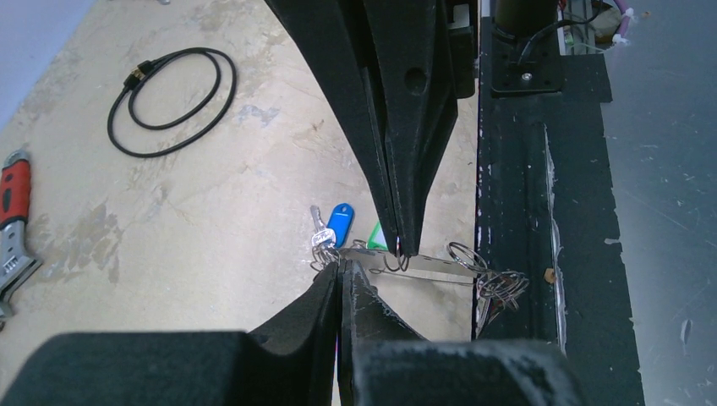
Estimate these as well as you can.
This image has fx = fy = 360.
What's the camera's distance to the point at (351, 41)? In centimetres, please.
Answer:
From where the picture was taken, the point at (351, 41) is about 11.6 centimetres away.
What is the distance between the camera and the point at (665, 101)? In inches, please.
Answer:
The camera sees the point at (665, 101) at a depth of 13.2 inches.
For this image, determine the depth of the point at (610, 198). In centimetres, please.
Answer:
The range from the camera to the point at (610, 198) is 30.6 centimetres.
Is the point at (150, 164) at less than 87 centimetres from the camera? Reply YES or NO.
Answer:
YES.
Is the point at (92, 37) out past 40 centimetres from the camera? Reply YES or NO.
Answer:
YES.
